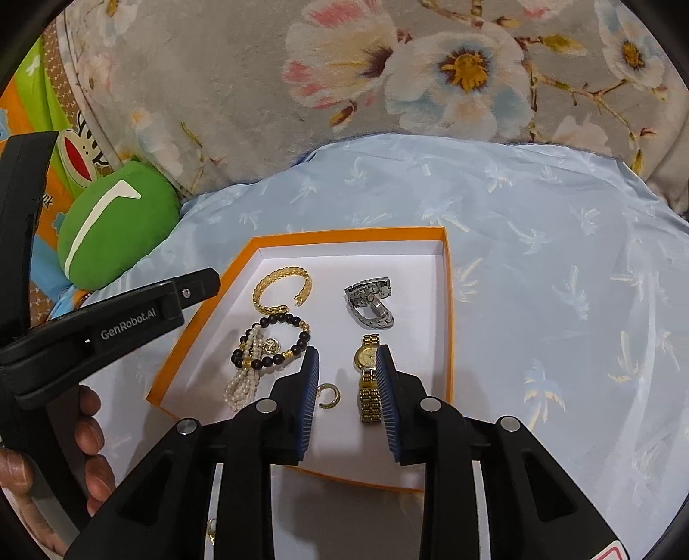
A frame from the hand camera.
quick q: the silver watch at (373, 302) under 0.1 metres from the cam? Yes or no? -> no
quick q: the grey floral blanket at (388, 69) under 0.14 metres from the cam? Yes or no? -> no
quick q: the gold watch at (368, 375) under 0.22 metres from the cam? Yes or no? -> yes
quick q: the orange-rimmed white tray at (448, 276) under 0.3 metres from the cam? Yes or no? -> yes
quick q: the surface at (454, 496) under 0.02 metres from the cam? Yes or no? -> no
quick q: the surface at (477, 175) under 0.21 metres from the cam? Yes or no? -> no
